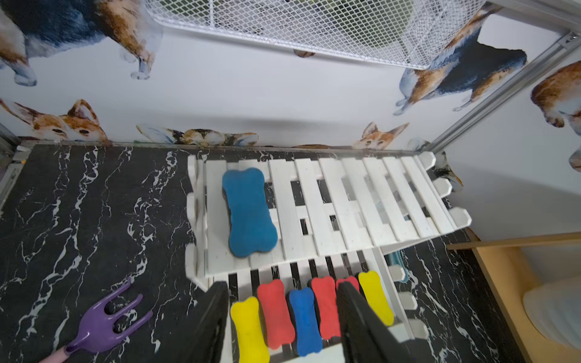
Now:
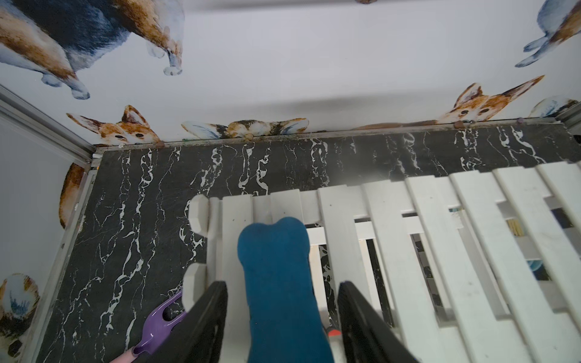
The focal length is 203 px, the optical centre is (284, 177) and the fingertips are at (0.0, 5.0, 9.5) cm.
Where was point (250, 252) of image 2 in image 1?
[229, 183]
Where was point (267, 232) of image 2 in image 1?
[240, 174]
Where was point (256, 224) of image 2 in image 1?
[232, 170]
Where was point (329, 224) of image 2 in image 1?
[275, 182]
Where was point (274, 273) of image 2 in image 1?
[243, 193]
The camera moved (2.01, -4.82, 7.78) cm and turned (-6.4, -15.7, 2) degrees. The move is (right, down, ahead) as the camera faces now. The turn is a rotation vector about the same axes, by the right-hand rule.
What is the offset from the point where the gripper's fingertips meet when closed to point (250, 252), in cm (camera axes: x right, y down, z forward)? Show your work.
Match in image 1: (229, 183)
Lens distortion: small
Without the rotation = (229, 183) rotated by (6.4, 15.7, -2) degrees = (286, 161)
Parallax in y = 161 - 252 = -91 px
Pixels from centre = 161 - 177 = -16 px
Depth = (focal length * move down - pixels from centre * move ahead) / parallax = (203 * (-4.82) - (-16) * 7.78) / (-91) = (-978.46 - (-124.48)) / (-91) = -853.98 / (-91) = 9.4 cm
Right of the camera: about -1.6 cm
Down from the camera: about 3.3 cm
From the fingertips = (right, down, depth) - fingertips = (-1.6, 3.3, 9.4) - (0.0, 5.0, 9.5) = (-1.6, -1.7, -0.1) cm
Would closing now pinch that exact spot? maybe
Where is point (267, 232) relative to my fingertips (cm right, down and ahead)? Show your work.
Match in image 1: (240, 174)
Lens distortion: small
Without the rotation = (240, 174) rotated by (6.4, 15.7, -2) degrees = (296, 152)
Parallax in y = 152 - 232 = -80 px
Pixels from centre = 152 - 177 = -25 px
Depth = (focal length * move down - pixels from centre * move ahead) / parallax = (203 * (-4.82) - (-25) * 7.78) / (-80) = (-978.46 - (-194.5)) / (-80) = -783.96 / (-80) = 9.8 cm
Right of the camera: about -0.8 cm
Down from the camera: about 2.5 cm
From the fingertips = (right, down, depth) - fingertips = (-0.8, 2.5, 9.8) - (0.0, 5.0, 9.5) = (-0.8, -2.5, 0.3) cm
Would closing now pinch that exact spot? no
